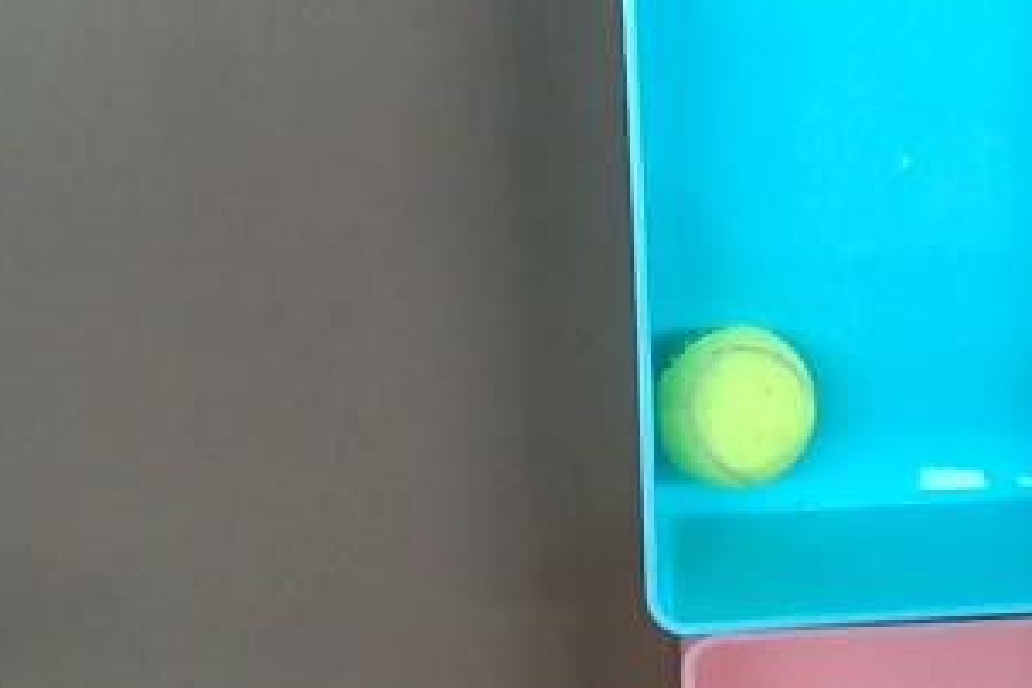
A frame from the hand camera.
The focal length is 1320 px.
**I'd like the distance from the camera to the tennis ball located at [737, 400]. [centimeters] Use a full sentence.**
The depth of the tennis ball located at [737, 400] is 52.3 centimeters.

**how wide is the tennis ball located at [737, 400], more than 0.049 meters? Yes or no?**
yes

